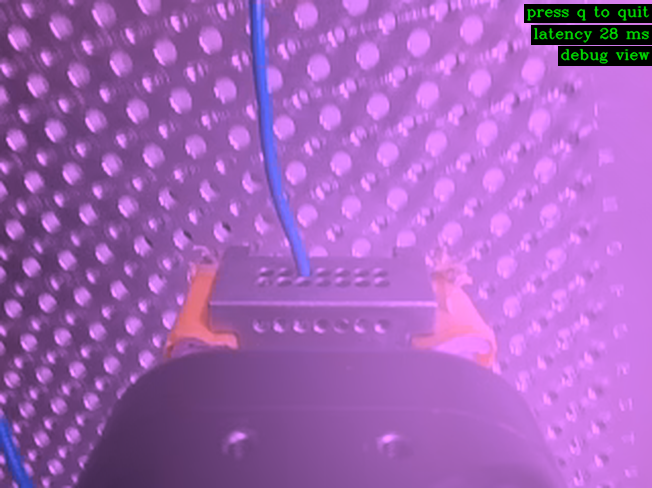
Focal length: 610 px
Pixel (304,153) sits 258 millimetres from the camera.
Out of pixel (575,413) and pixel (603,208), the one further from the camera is pixel (575,413).
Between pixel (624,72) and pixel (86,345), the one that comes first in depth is pixel (624,72).
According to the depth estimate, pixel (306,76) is 246 millimetres from the camera.
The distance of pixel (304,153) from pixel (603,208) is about 125 millimetres.
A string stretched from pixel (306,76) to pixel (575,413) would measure 200 millimetres.
